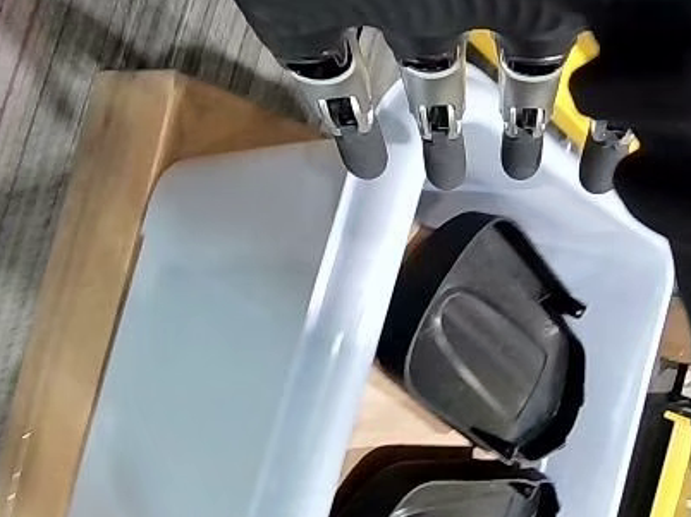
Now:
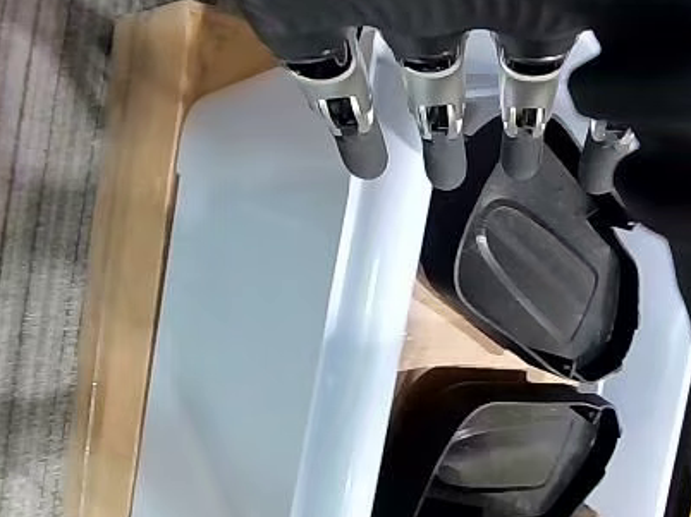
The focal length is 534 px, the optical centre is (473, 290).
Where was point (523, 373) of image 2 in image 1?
[468, 450]
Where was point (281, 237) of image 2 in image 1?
[240, 318]
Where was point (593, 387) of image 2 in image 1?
[536, 464]
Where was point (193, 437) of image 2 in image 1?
[126, 505]
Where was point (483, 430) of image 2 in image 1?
[422, 508]
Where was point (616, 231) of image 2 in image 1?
[565, 317]
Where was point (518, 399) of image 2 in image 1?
[458, 477]
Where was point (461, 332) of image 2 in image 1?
[408, 412]
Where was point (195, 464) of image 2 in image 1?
out of view
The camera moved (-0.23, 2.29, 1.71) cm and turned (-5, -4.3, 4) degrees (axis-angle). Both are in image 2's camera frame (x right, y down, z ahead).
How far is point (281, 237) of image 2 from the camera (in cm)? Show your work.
Same point in image 1: (240, 318)
Lens distortion: small
With the camera's turn undone = (240, 318) rotated by (5, 4.3, -4) degrees = (287, 286)
Shift in y = 286 − 237 = 49 px
Pixels from centre = 286 − 290 = -4 px
Depth = (focal length × move down − pixels from centre × move ahead) ÷ shift = (534 × 2.29 − (-4) × 1.71) ÷ 49 = (1222.86 − (-6.84)) ÷ 49 = 1229.7 ÷ 49 = 25.1 cm
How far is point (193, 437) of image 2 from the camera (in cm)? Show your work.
Same point in image 1: (126, 505)
Lens distortion: small
With the camera's turn undone = (126, 505) rotated by (5, 4.3, -4) degrees = (203, 465)
Shift in y = 465 − 437 = 28 px
Pixels from centre = 465 − 290 = 175 px
Depth = (focal length × move down − pixels from centre × move ahead) ÷ shift = (534 × 2.29 − 175 × 1.71) ÷ 28 = (1222.86 − 299.25) ÷ 28 = 923.61 ÷ 28 = 33.0 cm
